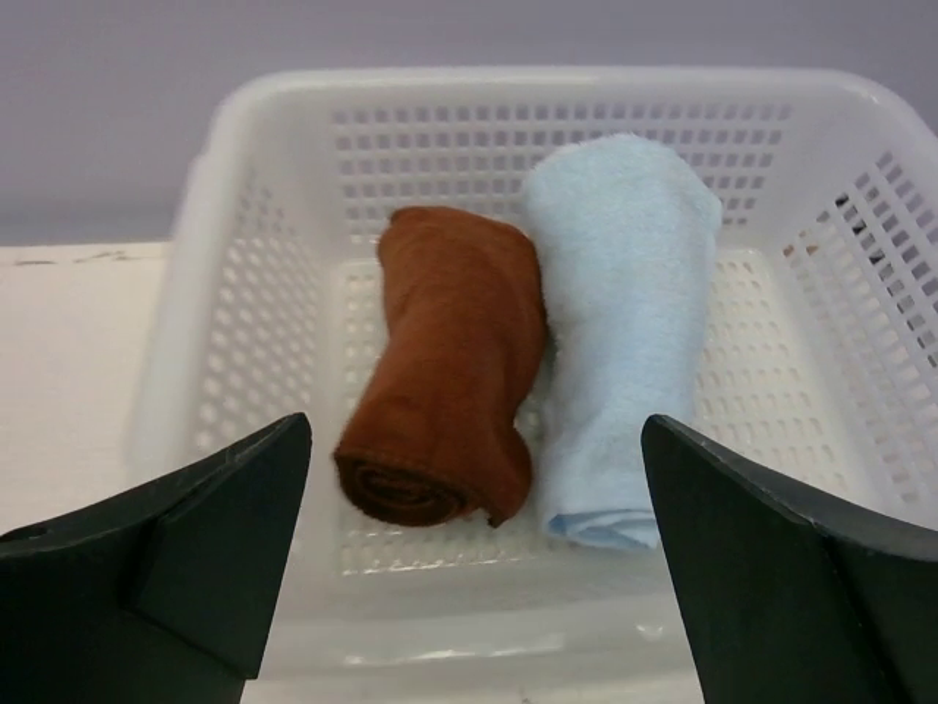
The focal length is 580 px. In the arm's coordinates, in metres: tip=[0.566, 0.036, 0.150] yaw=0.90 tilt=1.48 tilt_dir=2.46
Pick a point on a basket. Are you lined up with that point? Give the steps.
Basket: pixel (818, 377)
Going straight down, the gripper lands at: (466, 570)
Offset right in the image ≈ 0.194 m
Offset up in the image ≈ 0.103 m
Image right, in the arm's axes = (cos(yaw), sin(yaw)) = (cos(0.90), sin(0.90)) = (0.622, 0.783)
Image up, in the arm's axes = (-sin(yaw), cos(yaw)) = (-0.783, 0.622)
Move = offset right · image right + offset up · image up = 0.194 · (0.622, 0.783) + 0.103 · (-0.783, 0.622) = (0.040, 0.216) m
New position = tip + move = (0.566, 0.036) + (0.040, 0.216) = (0.606, 0.252) m
Length of the move = √(0.040² + 0.216²) = 0.220 m
Lined up (within 0.02 m)? 0.220 ≥ 0.02, so no
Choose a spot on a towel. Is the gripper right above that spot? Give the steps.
Towel: pixel (623, 220)
Going straight down, the gripper lands at: (466, 570)
Offset right in the image ≈ 0.068 m
Offset up in the image ≈ 0.133 m
Image right, in the arm's axes = (cos(yaw), sin(yaw)) = (cos(0.90), sin(0.90)) = (0.622, 0.783)
Image up, in the arm's axes = (-sin(yaw), cos(yaw)) = (-0.783, 0.622)
Move = offset right · image right + offset up · image up = 0.068 · (0.622, 0.783) + 0.133 · (-0.783, 0.622) = (-0.062, 0.136) m
New position = tip + move = (0.566, 0.036) + (-0.062, 0.136) = (0.504, 0.172) m
Length of the move = √((-0.062)² + 0.136²) = 0.149 m
Lined up (within 0.02 m)? 0.149 ≥ 0.02, so no
